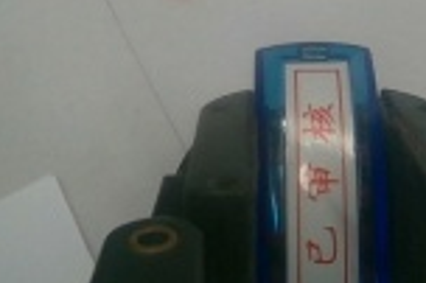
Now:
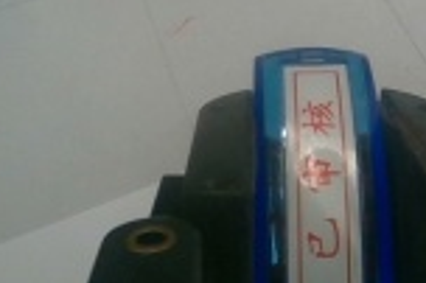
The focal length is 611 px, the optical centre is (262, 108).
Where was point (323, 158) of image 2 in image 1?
moved
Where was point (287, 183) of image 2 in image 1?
moved
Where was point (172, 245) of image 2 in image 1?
on the gripper
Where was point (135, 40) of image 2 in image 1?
out of view
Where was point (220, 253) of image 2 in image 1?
on the gripper
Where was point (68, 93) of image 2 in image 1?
out of view
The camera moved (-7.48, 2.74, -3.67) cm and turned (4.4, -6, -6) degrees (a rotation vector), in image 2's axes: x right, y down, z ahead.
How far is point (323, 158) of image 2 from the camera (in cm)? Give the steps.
Same point in image 1: it moved, so can't triangulate
Estimated depth ≈ 8.8 cm
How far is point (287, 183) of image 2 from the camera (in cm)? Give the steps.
Same point in image 1: it moved, so can't triangulate
Estimated depth ≈ 8.6 cm
